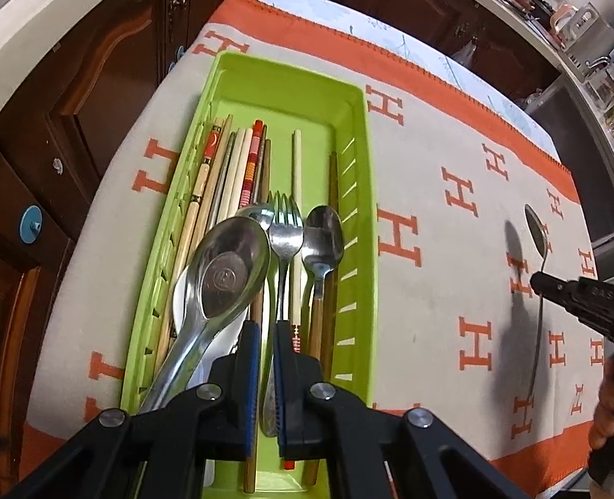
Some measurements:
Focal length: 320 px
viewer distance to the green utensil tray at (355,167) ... 21.6 centimeters.
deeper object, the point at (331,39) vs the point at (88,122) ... The point at (331,39).
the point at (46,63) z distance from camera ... 15.4 centimeters.
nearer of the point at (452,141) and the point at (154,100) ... The point at (154,100).
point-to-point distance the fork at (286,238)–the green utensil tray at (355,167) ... 7.4 centimeters.
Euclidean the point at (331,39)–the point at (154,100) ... 23.1 centimeters.
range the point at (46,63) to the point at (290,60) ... 23.1 centimeters.
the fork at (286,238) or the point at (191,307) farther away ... The fork at (286,238).
